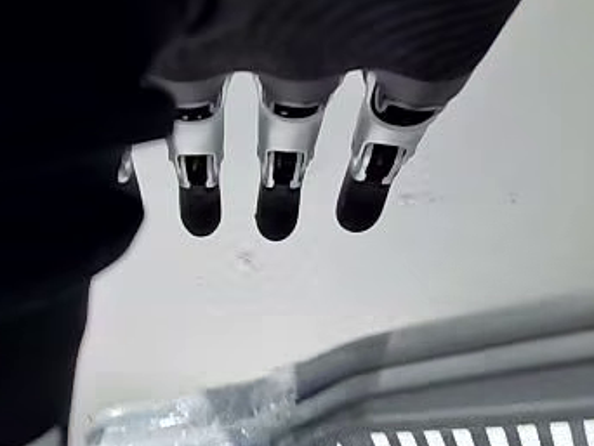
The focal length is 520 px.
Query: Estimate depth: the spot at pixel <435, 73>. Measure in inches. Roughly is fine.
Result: 4 in
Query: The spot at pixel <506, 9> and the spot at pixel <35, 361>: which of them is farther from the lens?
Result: the spot at pixel <506, 9>
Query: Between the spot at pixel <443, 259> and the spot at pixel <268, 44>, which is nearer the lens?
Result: the spot at pixel <268, 44>
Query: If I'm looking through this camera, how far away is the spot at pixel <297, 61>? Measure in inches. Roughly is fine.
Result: 4 in
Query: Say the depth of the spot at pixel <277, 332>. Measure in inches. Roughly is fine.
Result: 22 in
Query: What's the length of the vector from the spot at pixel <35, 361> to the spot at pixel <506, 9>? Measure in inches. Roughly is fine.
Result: 3 in
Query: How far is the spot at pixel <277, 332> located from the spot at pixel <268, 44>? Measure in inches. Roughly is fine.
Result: 20 in
